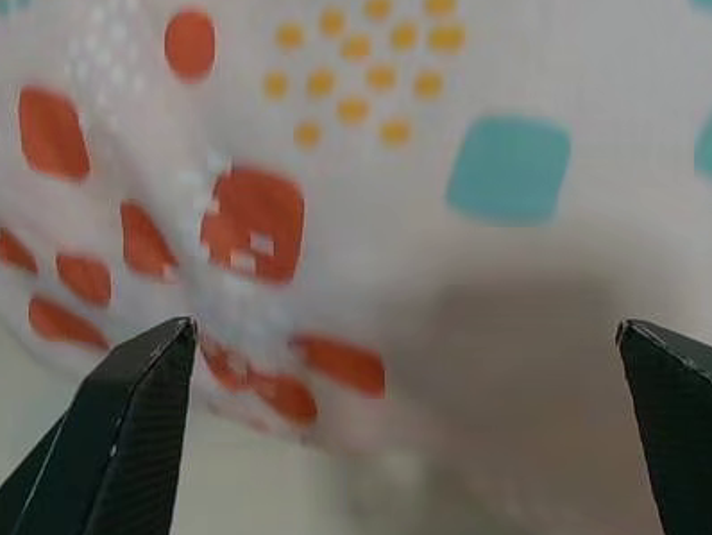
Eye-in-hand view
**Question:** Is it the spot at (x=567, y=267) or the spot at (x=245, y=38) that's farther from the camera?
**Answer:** spot at (x=245, y=38)

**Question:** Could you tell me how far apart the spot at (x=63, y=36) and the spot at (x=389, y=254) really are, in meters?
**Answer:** 0.129

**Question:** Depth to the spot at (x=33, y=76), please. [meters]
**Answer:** 0.232

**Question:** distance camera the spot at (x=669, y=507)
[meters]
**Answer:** 0.097

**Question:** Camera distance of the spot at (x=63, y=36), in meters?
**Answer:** 0.225

